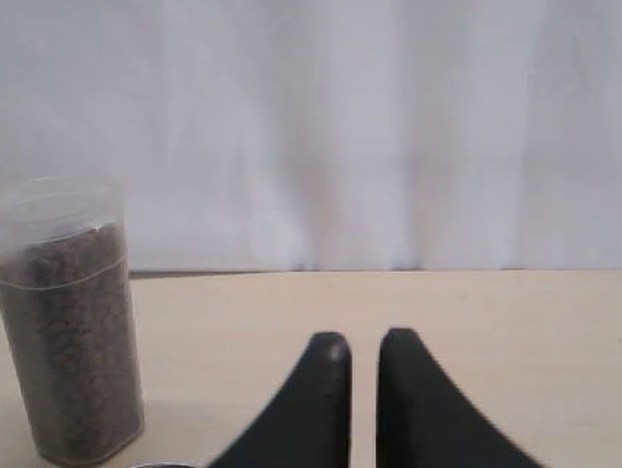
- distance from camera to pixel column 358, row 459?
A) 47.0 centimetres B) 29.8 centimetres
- A
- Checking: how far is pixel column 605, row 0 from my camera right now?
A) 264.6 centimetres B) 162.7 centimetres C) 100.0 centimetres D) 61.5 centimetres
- D
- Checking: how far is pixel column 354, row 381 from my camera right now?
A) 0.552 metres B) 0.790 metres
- A
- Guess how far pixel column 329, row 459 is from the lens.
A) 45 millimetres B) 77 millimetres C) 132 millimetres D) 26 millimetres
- B
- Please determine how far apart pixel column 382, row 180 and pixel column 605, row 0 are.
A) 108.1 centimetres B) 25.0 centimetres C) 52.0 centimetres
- B
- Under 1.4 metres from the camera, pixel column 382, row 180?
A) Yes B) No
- A
